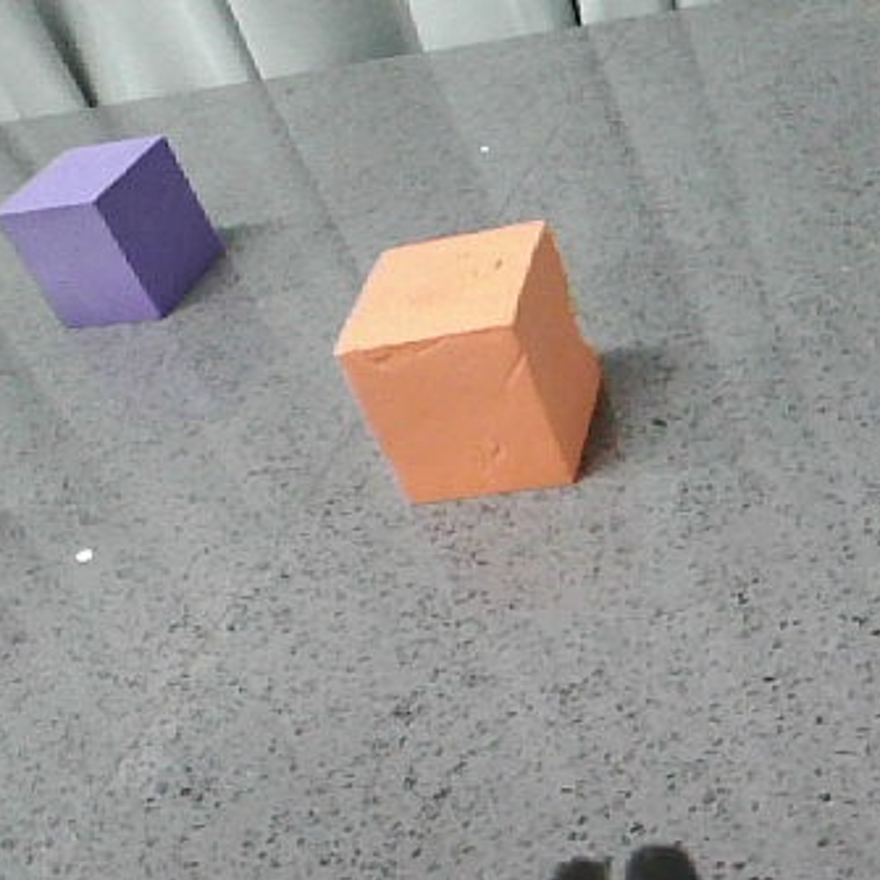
To fit around the orange cube at 471,366, the fingers should spread 8 centimeters.
Measured across, the purple cube at 109,229 comes to 8 centimeters.
In terms of distance to the camera, between the purple cube at 109,229 and the orange cube at 471,366 the larger belongs to the purple cube.
